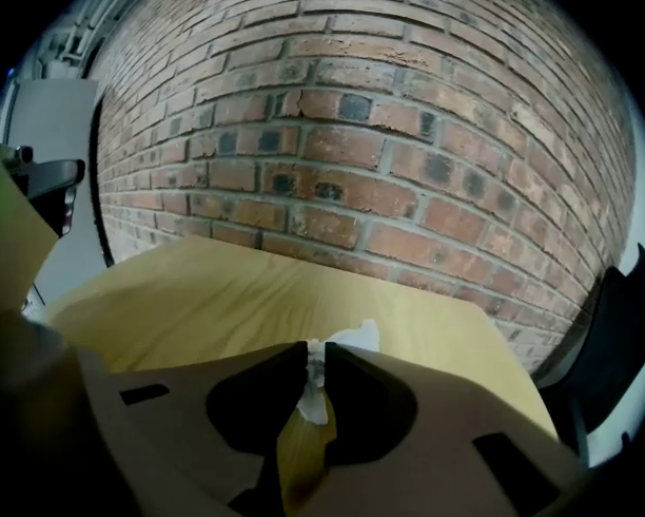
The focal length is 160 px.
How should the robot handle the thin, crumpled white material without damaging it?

Pinch it gently and move it slowly so that it doesn't tear.

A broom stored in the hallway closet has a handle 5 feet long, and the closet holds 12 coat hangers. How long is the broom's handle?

The broom's handle is 5 feet long.

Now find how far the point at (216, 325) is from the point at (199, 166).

30cm

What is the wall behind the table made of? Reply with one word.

Brick

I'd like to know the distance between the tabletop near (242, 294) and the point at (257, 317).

4cm

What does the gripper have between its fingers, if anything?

A crumpled white tissue-like piece

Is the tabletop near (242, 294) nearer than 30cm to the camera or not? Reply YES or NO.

YES

